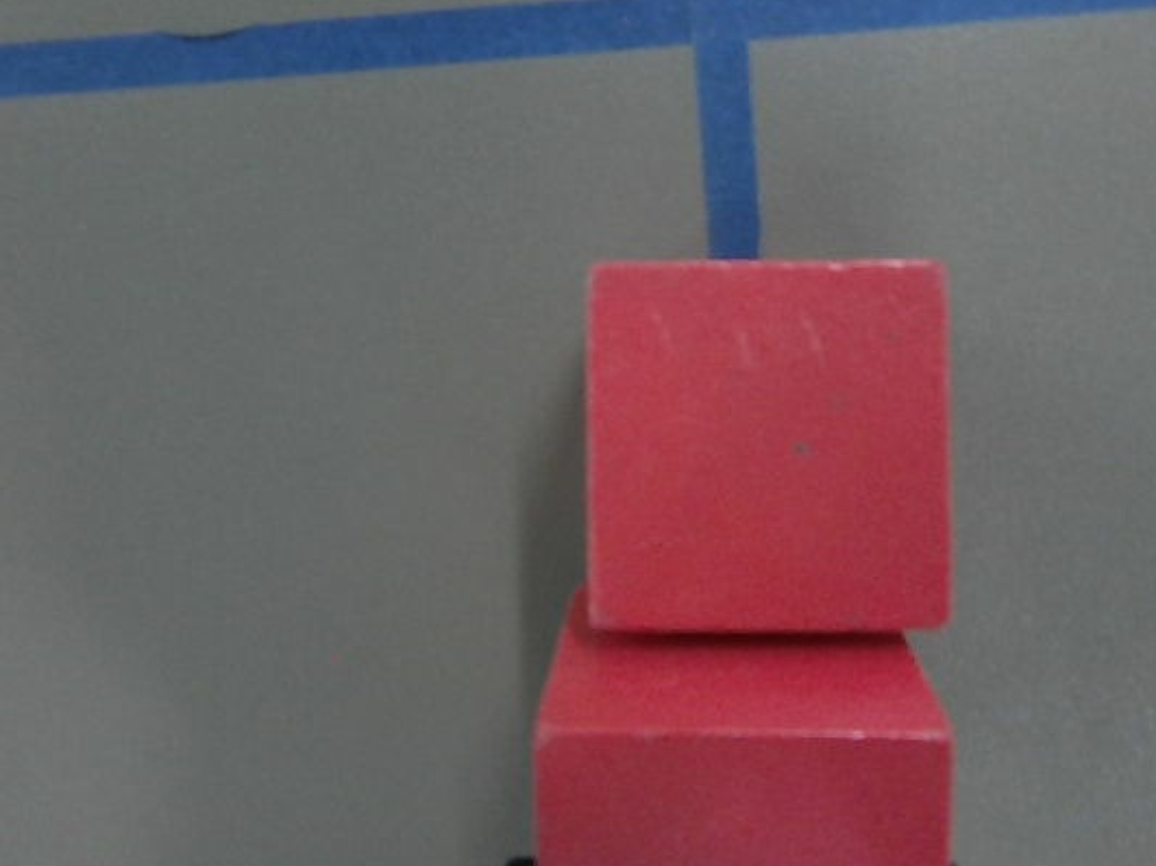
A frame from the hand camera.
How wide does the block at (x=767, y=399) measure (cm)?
4.8 centimeters
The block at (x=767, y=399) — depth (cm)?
13.5 centimeters
